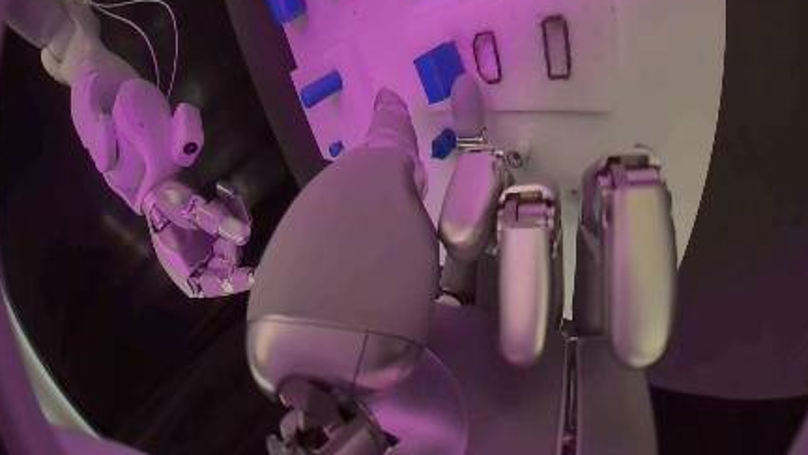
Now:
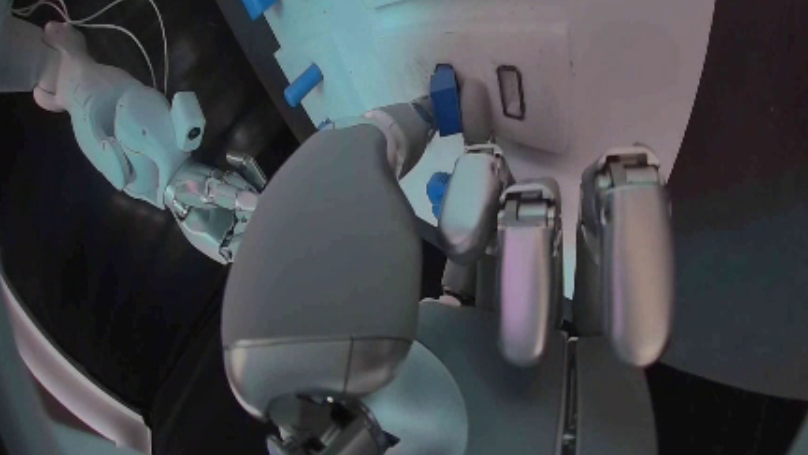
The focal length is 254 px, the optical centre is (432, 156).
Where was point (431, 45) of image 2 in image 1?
[470, 13]
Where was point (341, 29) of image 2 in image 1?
[369, 26]
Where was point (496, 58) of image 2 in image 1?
[541, 10]
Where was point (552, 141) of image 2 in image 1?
[602, 98]
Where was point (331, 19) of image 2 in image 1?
[361, 17]
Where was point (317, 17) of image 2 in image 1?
[344, 19]
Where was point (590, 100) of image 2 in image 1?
[634, 44]
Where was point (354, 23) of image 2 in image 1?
[385, 15]
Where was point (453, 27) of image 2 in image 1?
out of view
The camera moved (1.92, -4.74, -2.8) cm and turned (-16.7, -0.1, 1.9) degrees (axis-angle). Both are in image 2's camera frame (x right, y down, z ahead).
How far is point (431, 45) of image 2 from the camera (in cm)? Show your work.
Same point in image 1: (470, 13)
Lens distortion: too large to triangulate
Depth: about 13.1 cm
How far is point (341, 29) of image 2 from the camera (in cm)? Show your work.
Same point in image 1: (369, 26)
Lens distortion: too large to triangulate
Depth: about 17.7 cm
